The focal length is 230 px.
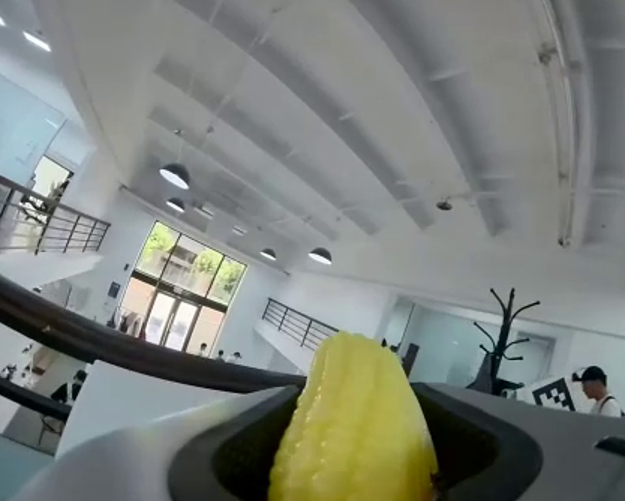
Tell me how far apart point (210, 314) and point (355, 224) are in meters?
5.079

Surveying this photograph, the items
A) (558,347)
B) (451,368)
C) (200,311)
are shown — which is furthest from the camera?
(200,311)

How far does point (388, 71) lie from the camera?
2.037 meters

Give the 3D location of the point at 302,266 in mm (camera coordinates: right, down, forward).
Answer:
(-327, 476, 6978)

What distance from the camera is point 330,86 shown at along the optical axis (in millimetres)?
2600

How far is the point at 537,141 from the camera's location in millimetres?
1602

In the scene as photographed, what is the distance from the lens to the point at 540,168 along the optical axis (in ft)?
5.919

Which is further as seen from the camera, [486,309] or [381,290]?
[381,290]

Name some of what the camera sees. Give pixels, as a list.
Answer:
- cob [354,480]

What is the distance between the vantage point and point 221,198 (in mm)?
6366

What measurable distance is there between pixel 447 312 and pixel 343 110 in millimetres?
5042

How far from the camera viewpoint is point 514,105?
150.4cm

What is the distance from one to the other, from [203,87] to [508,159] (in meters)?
4.605

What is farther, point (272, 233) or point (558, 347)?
point (272, 233)

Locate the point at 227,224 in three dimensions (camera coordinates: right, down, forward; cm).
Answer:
(-238.8, -75.0, 636.1)

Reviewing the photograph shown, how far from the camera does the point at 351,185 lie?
14.352ft

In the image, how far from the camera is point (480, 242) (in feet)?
11.697

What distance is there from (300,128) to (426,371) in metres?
5.879
